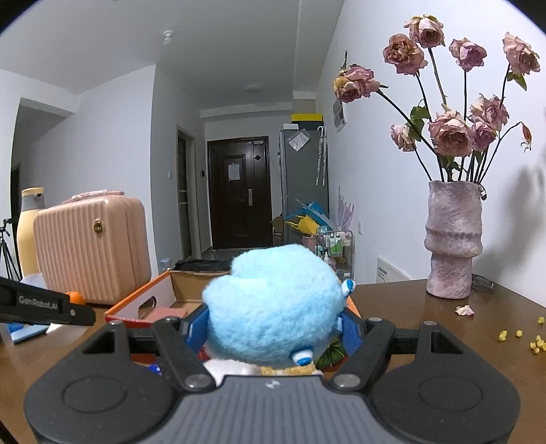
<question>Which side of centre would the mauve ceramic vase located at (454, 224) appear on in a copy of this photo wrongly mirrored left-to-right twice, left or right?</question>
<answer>Right.</answer>
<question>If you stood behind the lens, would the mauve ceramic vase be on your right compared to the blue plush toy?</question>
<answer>Yes.</answer>
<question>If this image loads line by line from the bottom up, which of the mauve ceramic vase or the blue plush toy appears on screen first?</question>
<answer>The blue plush toy.</answer>
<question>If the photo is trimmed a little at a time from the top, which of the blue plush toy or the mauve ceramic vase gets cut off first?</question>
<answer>The mauve ceramic vase.</answer>
